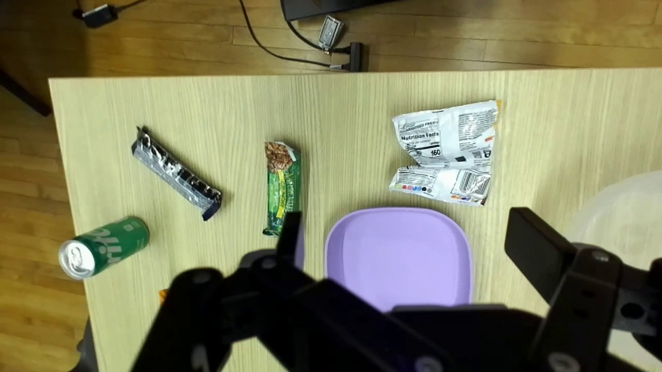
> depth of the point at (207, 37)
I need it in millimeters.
1240 millimeters.
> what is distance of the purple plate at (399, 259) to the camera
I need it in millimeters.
503 millimeters.
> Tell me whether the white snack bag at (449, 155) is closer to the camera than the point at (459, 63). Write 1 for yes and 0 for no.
1
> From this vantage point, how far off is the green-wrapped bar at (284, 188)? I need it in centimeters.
49.0 centimeters.
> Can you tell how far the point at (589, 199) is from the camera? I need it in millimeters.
440 millimeters.
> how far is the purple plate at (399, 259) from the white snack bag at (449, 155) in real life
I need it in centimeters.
15.8 centimeters.
